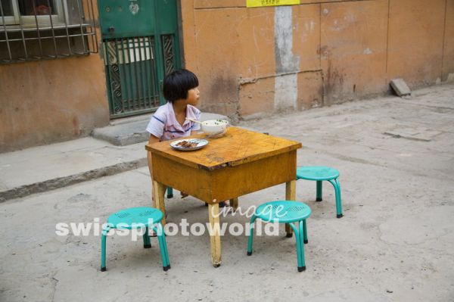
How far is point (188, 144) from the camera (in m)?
3.458
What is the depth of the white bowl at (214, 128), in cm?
365.0
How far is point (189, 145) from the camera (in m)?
3.477
